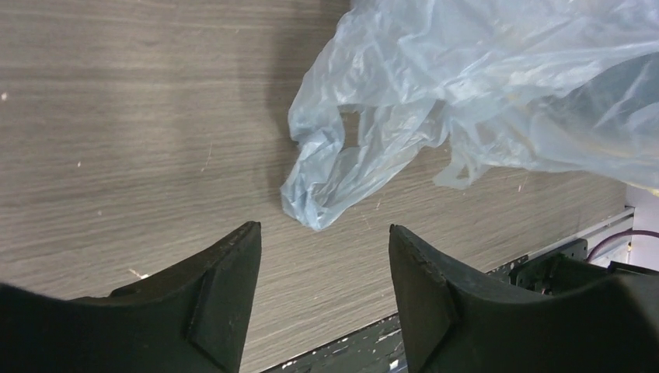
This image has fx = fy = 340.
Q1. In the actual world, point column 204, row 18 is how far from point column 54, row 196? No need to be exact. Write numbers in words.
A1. five inches

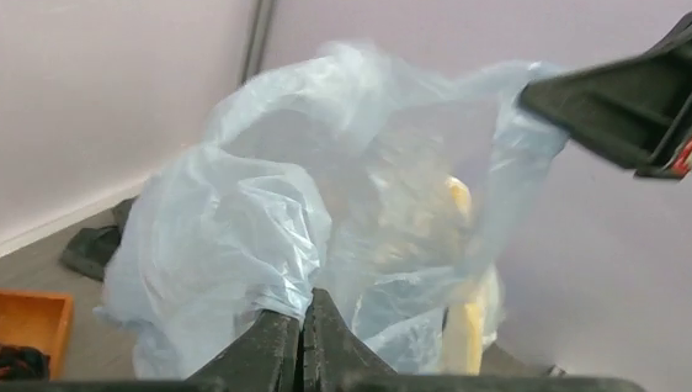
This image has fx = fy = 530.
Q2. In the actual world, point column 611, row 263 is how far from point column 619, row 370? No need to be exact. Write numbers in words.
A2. seven inches

